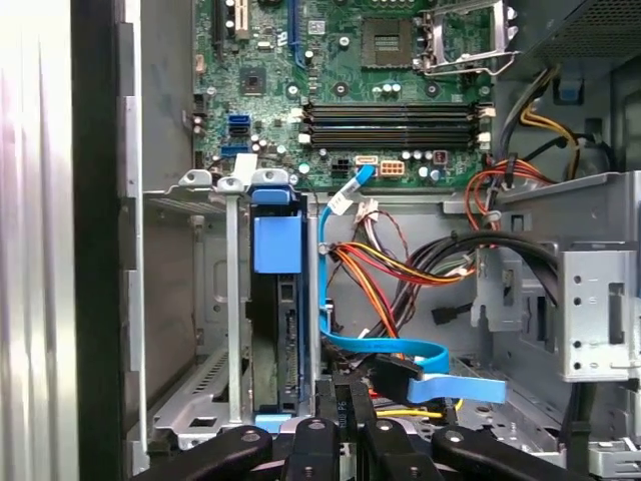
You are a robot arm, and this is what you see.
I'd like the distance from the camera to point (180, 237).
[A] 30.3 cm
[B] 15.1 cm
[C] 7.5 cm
A
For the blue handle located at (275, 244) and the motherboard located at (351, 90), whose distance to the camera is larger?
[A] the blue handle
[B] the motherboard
B
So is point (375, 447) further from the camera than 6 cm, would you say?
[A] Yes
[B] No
A
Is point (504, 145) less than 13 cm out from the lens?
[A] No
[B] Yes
A
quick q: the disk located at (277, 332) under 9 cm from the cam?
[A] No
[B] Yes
A
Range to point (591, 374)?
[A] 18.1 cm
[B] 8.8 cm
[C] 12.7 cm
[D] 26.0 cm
A
